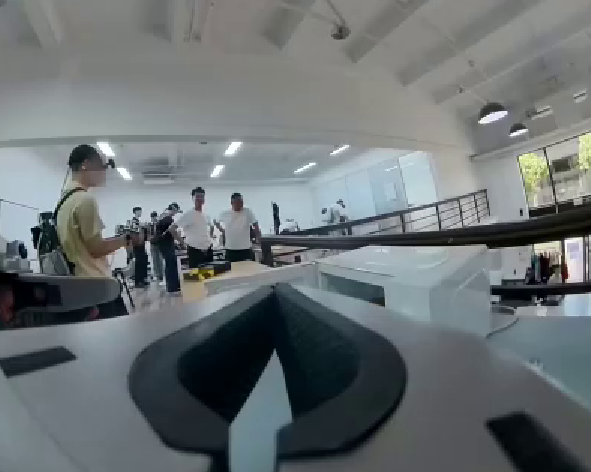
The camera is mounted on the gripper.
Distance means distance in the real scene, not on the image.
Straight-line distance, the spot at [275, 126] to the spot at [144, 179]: 413.9 centimeters.
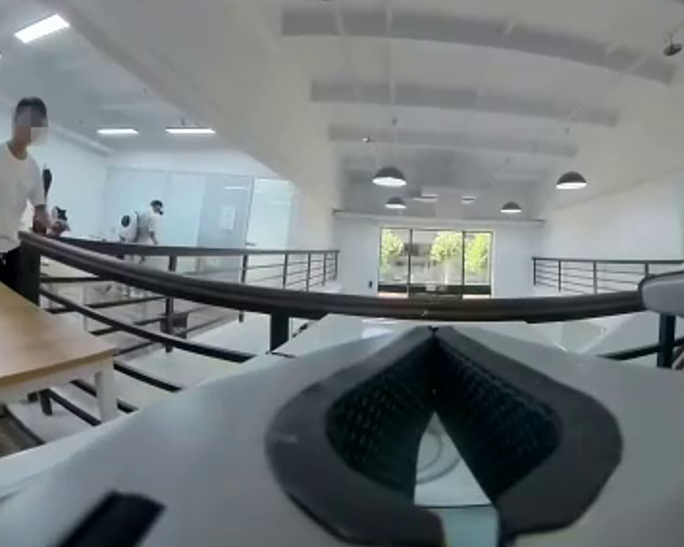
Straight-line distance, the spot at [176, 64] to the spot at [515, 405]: 281.6 centimeters.
